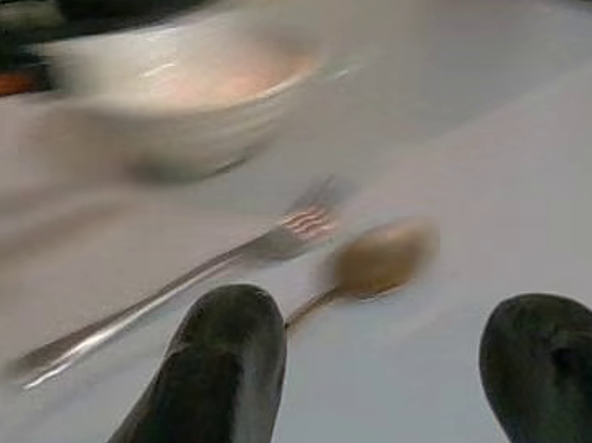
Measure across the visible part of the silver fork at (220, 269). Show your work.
Physical size ≈ 18.7 cm
Endpoints: (21, 387), (337, 202)
Size in the image = √((337 − 21)² + (387 − 202)²) = 366 px
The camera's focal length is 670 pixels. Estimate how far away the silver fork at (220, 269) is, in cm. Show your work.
Distance from the camera = focal length × physical size / size in the image = 670 × 18.7 / 366 = 34.2 cm
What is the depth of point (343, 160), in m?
0.418
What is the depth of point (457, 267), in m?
0.333
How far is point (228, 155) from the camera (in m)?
0.385
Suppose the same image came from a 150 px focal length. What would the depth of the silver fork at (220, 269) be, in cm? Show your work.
Distance from the camera = focal length × physical size / size in the image = 150 × 18.7 / 366 = 7.7 cm
